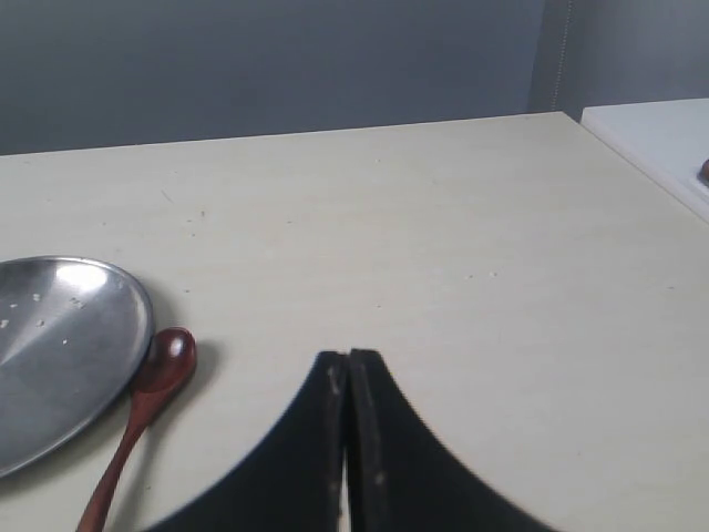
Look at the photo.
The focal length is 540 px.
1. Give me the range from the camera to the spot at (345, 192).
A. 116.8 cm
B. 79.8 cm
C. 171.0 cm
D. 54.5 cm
D.
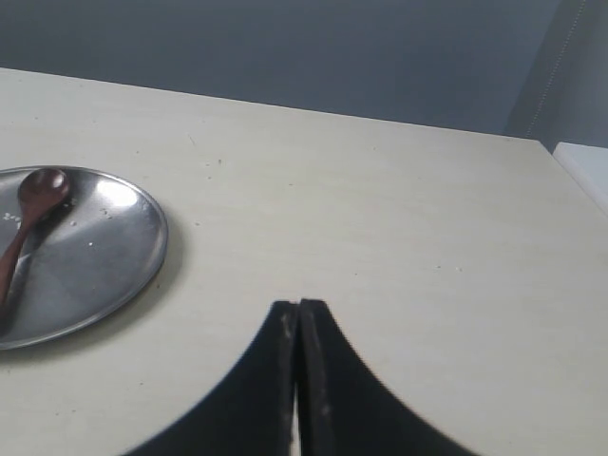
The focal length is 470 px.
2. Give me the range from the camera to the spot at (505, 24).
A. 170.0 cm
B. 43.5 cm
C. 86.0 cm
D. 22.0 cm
C.
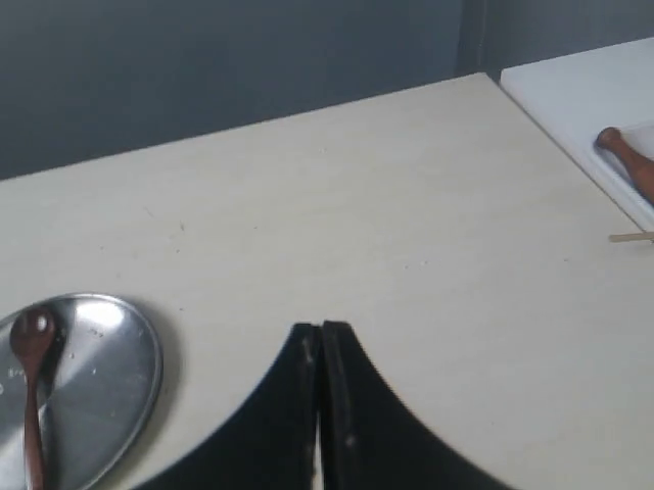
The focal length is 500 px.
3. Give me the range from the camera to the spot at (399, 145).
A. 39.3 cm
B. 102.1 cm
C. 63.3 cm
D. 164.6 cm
C.
